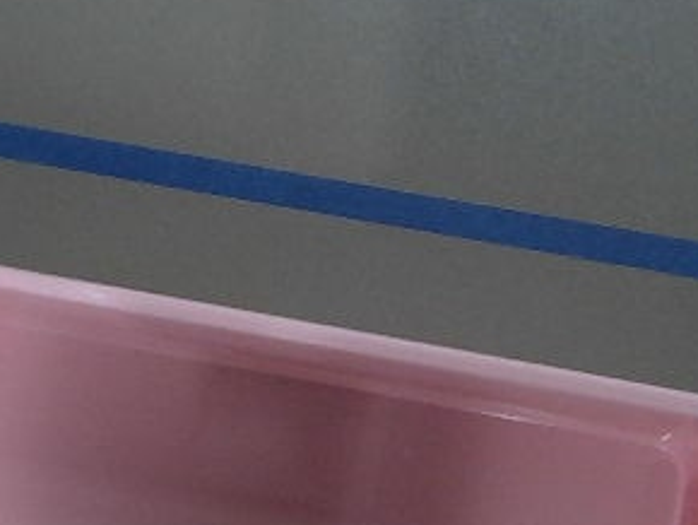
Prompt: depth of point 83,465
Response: 316 millimetres

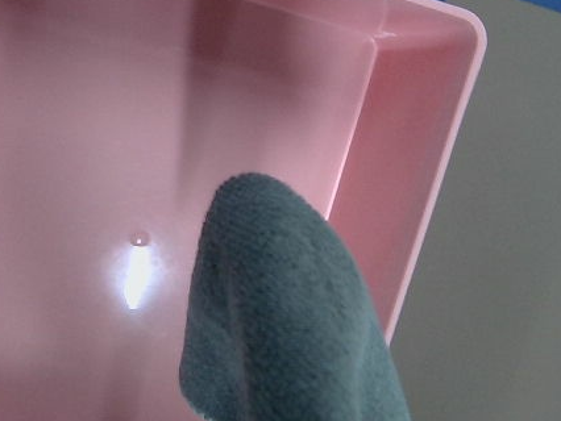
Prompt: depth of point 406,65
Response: 346 millimetres

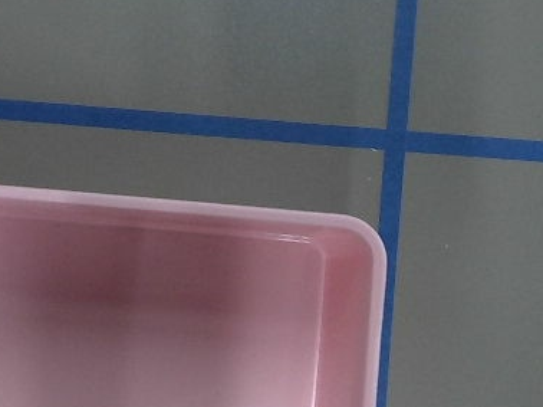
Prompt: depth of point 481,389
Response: 326 millimetres

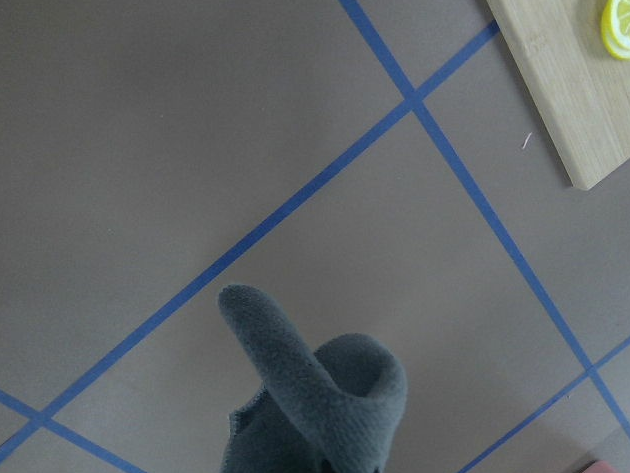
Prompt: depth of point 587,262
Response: 459 millimetres

